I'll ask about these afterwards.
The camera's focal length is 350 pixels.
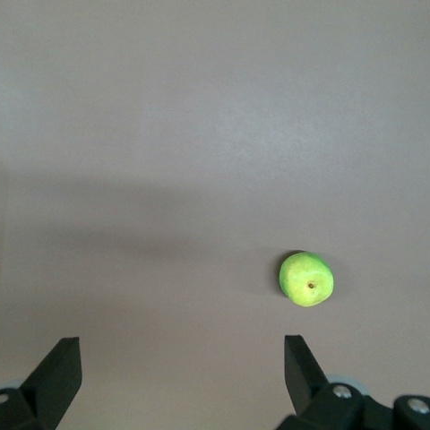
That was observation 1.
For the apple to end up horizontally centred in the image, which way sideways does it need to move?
left
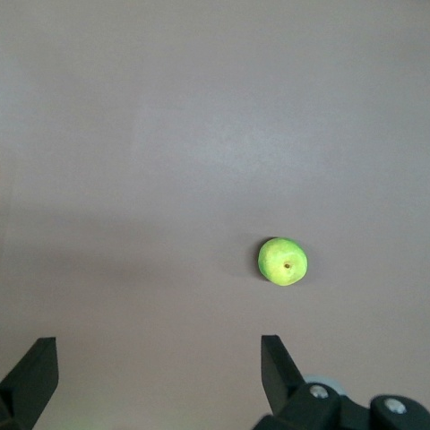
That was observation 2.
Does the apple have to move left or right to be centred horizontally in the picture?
left
